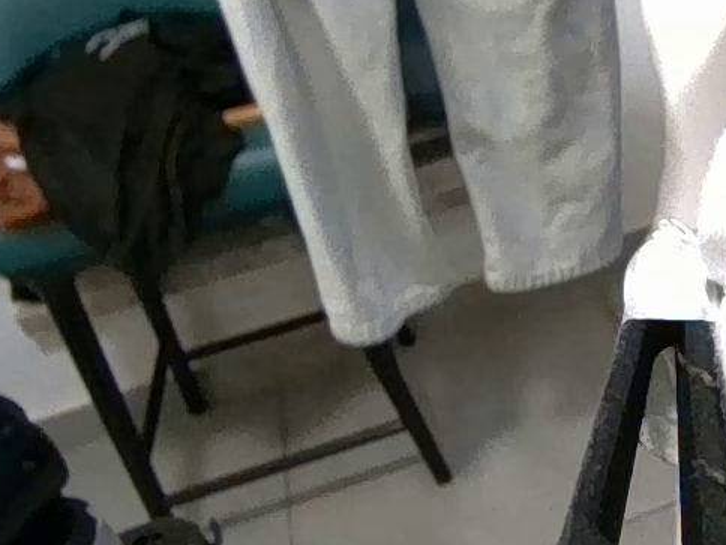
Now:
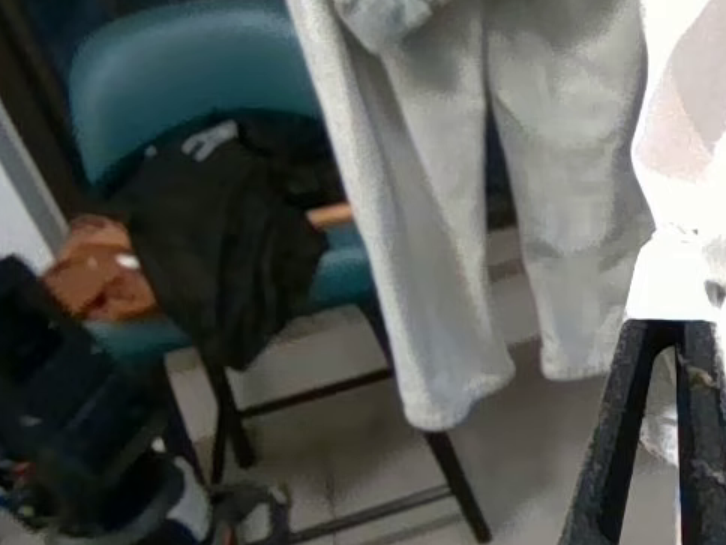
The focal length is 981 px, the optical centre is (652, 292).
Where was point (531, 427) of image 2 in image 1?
[496, 362]
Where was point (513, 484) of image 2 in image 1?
[478, 422]
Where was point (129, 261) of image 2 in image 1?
[17, 162]
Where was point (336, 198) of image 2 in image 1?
[255, 97]
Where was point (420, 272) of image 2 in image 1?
[335, 162]
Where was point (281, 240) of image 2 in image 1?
[188, 139]
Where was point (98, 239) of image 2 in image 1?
out of view
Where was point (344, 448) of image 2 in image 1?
[300, 389]
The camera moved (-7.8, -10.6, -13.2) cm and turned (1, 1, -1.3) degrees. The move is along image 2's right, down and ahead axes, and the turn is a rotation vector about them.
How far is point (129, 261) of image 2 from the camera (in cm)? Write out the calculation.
Same point in image 1: (17, 162)
Lens distortion: small
With the camera's turn undone = (17, 162) rotated by (-1, -1, 1.3) degrees = (-3, 163)
Disparity in x = -3 - 129 = -132 px
Pixels from centre = -3 - 652 = -655 px
Depth = (focal length · move right - pixels from centre · move ahead) / disparity = (981 · (-7.8) - (-655) · (-13.2)) / (-132) = (-7651.8 - 8646) / (-132) = -16297.8 / (-132) = 123.5 cm
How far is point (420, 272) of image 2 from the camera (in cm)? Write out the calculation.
Same point in image 1: (335, 162)
Lens distortion: small
With the camera's turn undone = (335, 162) rotated by (-1, -1, 1.3) degrees = (320, 171)
Disparity in y = 171 - 272 = -101 px
Pixels from centre = 171 - 292 = -121 px
Depth = (focal length · move down - pixels from centre · move ahead) / disparity = (981 · (-10.6) - (-121) · (-13.2)) / (-101) = (-10398.6 - 1597.2) / (-101) = -11995.8 / (-101) = 118.8 cm
